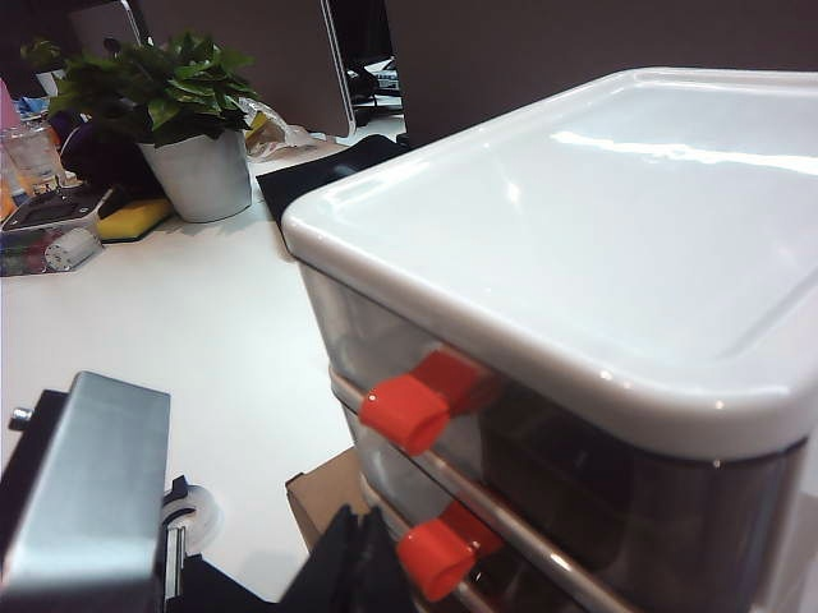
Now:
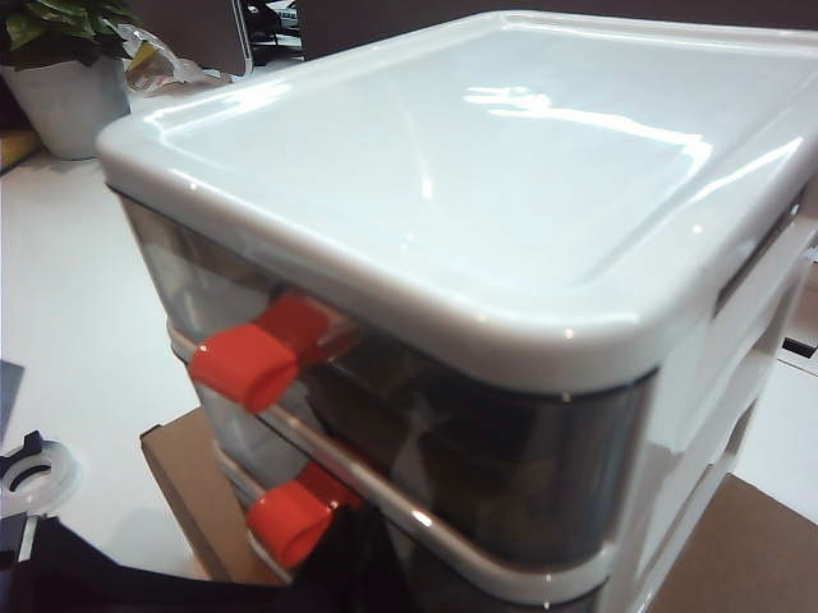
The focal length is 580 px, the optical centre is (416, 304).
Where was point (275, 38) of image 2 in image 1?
[374, 100]
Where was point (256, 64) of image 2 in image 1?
[358, 125]
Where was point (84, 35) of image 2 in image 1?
[212, 112]
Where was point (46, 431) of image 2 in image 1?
[191, 474]
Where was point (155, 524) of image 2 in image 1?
[291, 567]
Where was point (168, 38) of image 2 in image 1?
[279, 108]
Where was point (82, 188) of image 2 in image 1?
[211, 248]
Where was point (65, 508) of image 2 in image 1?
[209, 549]
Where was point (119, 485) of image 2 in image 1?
[256, 529]
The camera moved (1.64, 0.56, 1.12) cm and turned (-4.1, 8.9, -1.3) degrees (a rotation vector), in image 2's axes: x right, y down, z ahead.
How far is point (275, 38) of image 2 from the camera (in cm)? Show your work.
Match in image 1: (374, 100)
Lens distortion: small
With the camera's turn undone = (374, 100) rotated by (4.1, -8.9, 1.3) degrees = (284, 44)
Shift in x = 284 - 275 = 9 px, too small to triangulate
Depth by eye ≈ 133.6 cm
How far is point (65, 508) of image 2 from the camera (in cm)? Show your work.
Match in image 1: (209, 549)
Lens distortion: small
With the camera's turn undone = (209, 549) rotated by (4.1, -8.9, 1.3) degrees = (103, 511)
Shift in x = 103 - 65 = 38 px
Pixels from centre = 103 - 416 = -313 px
Depth = (focal length * move right - pixels from centre * move ahead) / shift = (580 * 1.64 - (-313) * 1.12) / 38 = (951.2 - (-350.56)) / 38 = 1301.76 / 38 = 34.3 cm
